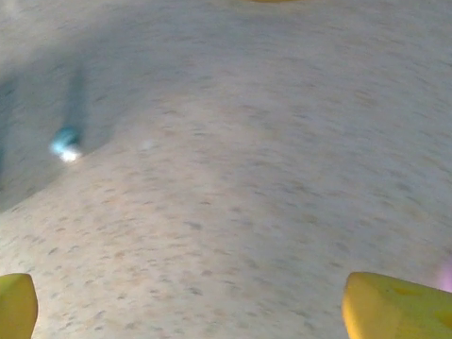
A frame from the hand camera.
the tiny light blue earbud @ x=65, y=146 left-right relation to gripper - left
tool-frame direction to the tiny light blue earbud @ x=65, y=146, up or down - down
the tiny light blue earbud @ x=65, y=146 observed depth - 27 centimeters
